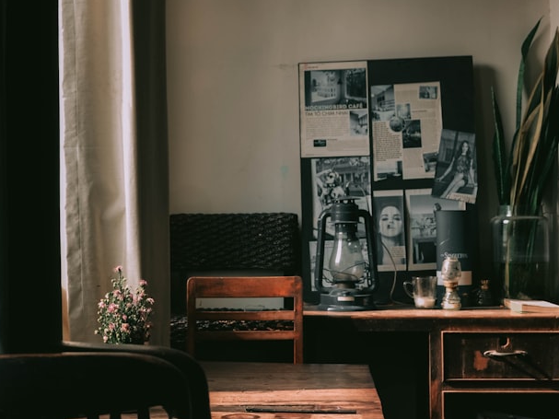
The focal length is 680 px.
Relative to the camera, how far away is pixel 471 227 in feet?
9.09

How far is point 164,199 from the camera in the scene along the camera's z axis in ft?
7.45

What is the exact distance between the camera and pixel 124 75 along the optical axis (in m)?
1.98

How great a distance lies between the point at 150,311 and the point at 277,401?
419 millimetres

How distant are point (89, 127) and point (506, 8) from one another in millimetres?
1949

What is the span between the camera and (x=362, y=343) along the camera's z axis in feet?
9.49

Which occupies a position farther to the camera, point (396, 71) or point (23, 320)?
point (396, 71)

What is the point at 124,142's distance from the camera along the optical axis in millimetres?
1957

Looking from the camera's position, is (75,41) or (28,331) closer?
(28,331)

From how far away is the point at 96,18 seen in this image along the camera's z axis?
6.00ft

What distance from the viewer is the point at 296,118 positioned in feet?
9.62

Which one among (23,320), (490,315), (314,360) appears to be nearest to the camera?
(23,320)

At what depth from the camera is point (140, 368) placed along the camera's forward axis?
1.78 feet

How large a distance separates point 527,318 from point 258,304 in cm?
110

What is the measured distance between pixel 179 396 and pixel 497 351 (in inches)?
79.2

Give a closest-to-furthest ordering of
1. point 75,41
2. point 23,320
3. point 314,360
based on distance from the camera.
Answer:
point 23,320, point 75,41, point 314,360

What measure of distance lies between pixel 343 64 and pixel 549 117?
33.2 inches

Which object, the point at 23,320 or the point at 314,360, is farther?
the point at 314,360

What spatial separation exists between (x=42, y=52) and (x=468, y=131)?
7.77ft

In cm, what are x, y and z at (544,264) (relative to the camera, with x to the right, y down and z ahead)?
(102, 21, 265)

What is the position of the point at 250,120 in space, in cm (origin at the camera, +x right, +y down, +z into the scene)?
(-13, -39, 295)

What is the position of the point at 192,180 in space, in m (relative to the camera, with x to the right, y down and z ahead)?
(-0.38, -0.13, 2.95)

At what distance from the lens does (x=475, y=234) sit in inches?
110
